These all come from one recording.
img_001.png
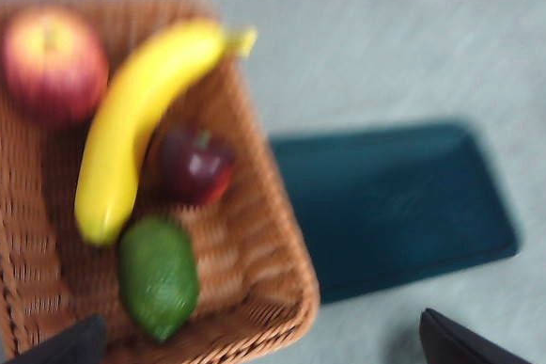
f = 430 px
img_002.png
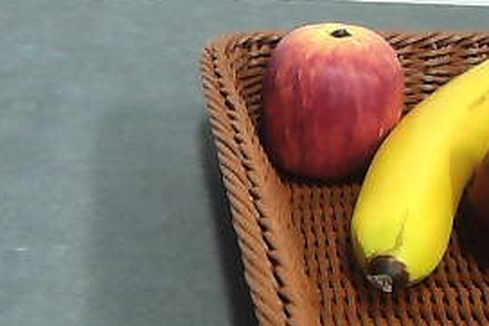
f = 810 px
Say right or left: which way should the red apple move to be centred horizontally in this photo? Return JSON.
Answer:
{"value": "left"}
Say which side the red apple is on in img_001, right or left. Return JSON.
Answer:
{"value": "left"}
